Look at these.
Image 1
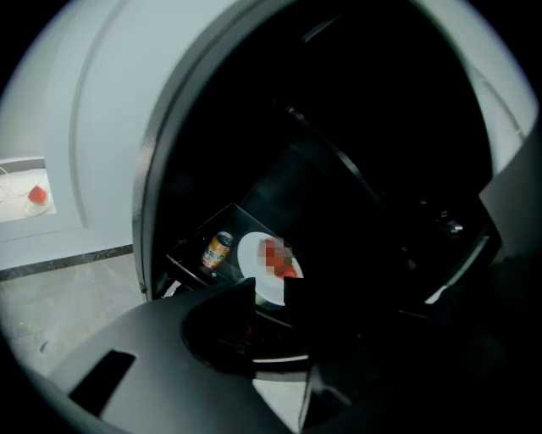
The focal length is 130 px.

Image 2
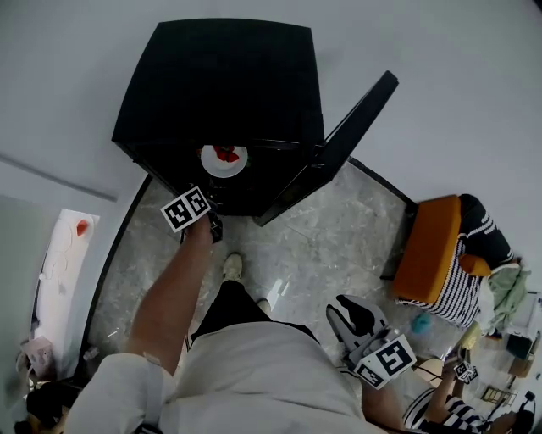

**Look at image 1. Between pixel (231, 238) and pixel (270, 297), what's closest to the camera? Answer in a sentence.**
In the depth comparison of pixel (231, 238) and pixel (270, 297), the closer one is pixel (270, 297).

